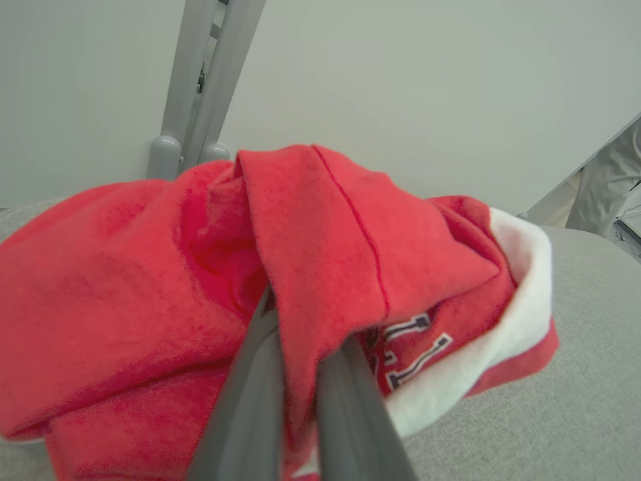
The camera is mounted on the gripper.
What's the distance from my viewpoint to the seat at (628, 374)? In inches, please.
11.4
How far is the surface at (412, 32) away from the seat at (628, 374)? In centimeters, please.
45.3
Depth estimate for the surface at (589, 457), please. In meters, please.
0.196
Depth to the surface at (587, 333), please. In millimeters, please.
308
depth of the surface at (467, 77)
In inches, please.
21.7
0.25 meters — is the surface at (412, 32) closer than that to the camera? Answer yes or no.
no
